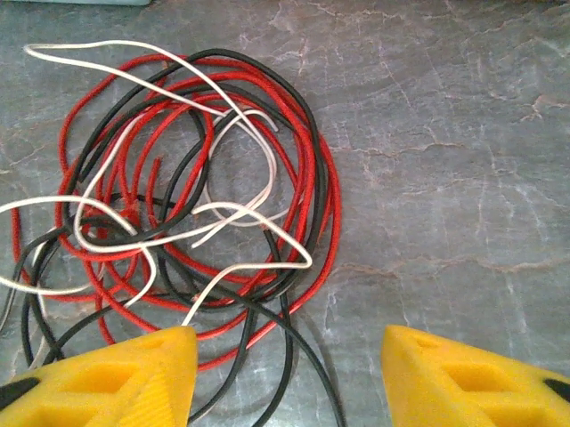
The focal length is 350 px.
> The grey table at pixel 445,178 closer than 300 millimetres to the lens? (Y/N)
Y
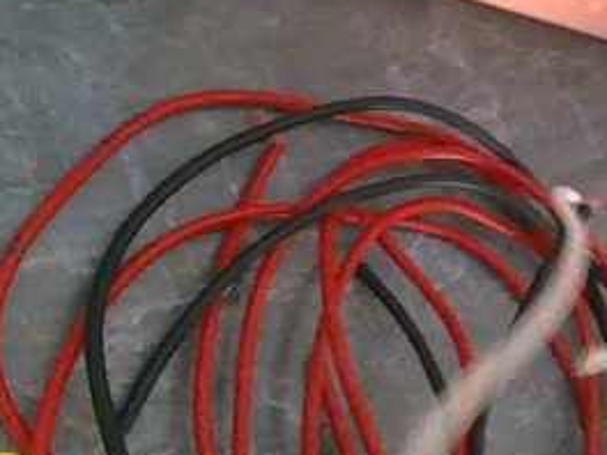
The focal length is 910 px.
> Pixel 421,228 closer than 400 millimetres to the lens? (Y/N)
Y
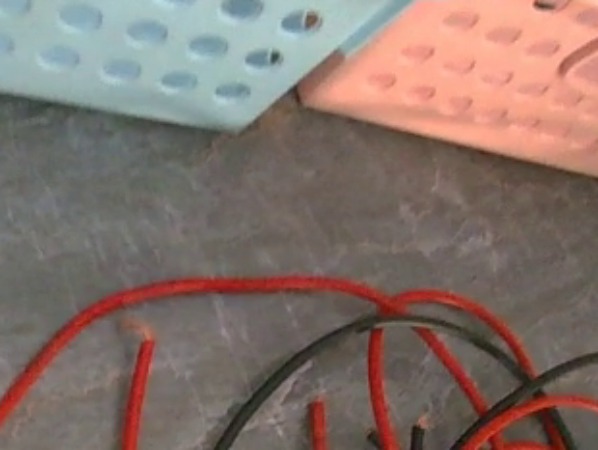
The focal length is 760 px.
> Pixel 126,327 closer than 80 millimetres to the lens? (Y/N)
N
